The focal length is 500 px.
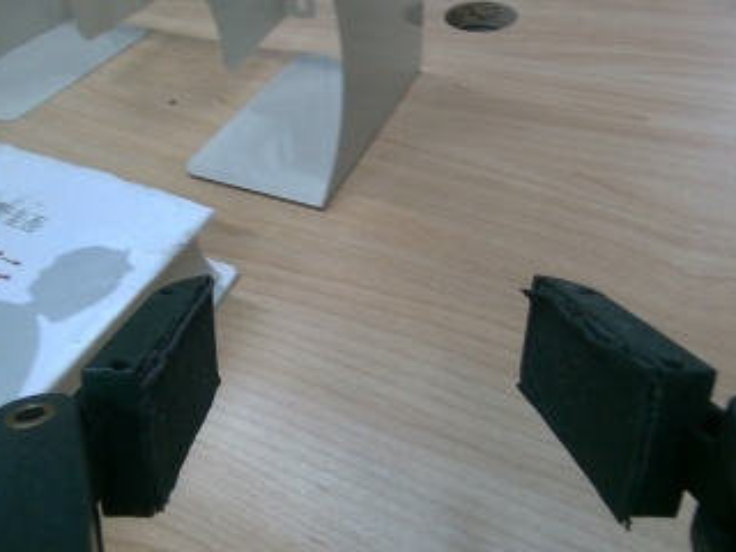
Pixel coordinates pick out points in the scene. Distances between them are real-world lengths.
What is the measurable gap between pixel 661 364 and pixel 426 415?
10.6 centimetres

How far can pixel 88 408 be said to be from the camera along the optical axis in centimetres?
6.4

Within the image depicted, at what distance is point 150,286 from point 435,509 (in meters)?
0.110

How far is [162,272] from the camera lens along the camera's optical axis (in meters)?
0.157

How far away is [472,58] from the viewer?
31.3 cm

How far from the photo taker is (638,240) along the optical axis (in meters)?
0.211

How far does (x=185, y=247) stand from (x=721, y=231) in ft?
0.686

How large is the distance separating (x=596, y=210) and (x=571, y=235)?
0.020 m

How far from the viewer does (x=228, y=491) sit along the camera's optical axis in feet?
0.500

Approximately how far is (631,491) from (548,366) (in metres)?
0.024

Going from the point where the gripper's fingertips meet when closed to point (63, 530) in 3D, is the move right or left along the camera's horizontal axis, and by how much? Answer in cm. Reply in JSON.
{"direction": "left", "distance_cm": 2.9}

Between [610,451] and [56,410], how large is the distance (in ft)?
0.257

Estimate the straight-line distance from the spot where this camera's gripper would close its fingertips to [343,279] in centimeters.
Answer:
9.2

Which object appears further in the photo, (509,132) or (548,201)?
(509,132)

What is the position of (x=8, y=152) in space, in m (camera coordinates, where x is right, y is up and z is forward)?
(-0.155, 0.053, 0.202)

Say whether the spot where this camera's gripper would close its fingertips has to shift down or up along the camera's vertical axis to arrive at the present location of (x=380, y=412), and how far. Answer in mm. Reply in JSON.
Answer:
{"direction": "down", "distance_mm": 39}

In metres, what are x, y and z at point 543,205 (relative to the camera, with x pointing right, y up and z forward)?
(0.076, 0.031, 0.225)

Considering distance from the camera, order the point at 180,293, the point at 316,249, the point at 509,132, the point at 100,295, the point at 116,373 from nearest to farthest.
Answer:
1. the point at 116,373
2. the point at 180,293
3. the point at 100,295
4. the point at 316,249
5. the point at 509,132

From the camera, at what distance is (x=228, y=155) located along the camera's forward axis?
0.258m

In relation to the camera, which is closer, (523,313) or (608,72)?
(523,313)

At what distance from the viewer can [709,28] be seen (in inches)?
12.65

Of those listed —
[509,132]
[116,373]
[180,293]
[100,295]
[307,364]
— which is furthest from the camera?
[509,132]

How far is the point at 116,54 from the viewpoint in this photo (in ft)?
1.138

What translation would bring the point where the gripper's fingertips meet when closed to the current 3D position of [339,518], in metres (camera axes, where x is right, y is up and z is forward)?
(-0.008, -0.065, 0.034)

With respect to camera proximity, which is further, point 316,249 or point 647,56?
point 647,56

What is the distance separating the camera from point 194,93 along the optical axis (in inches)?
12.02

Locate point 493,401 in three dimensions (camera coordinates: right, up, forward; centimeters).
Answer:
(4.1, -4.1, 16.9)
